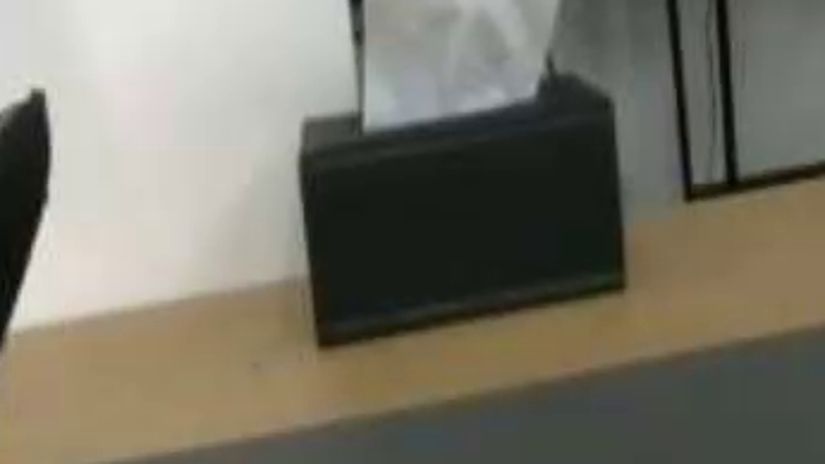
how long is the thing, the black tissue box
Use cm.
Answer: I make the black tissue box about 19.5 cm.
